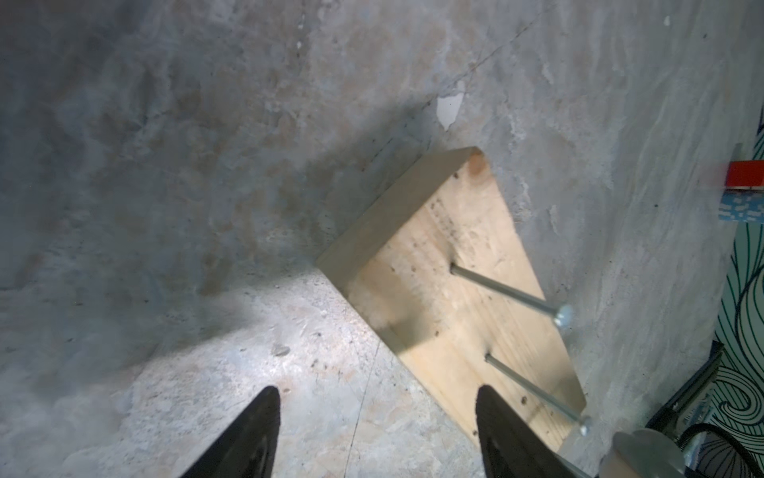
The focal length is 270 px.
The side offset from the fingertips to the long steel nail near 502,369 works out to 6.3 cm to the right.
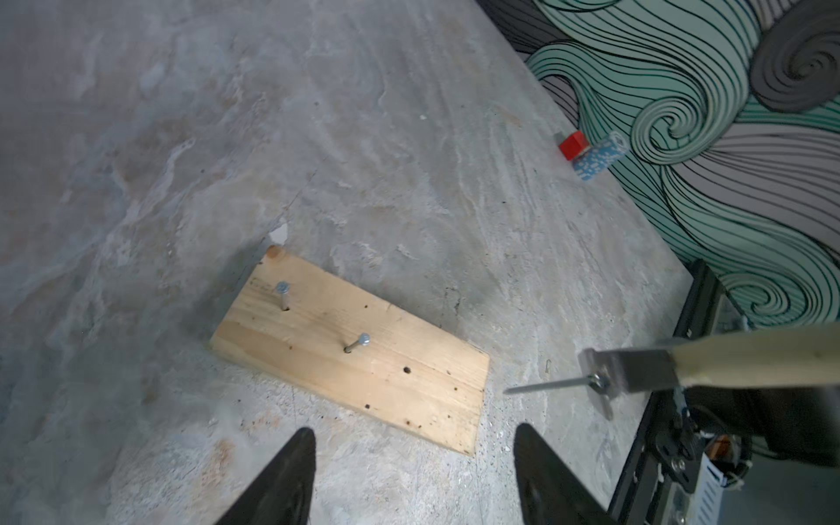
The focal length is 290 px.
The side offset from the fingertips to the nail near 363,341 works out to 3.2 cm to the left.
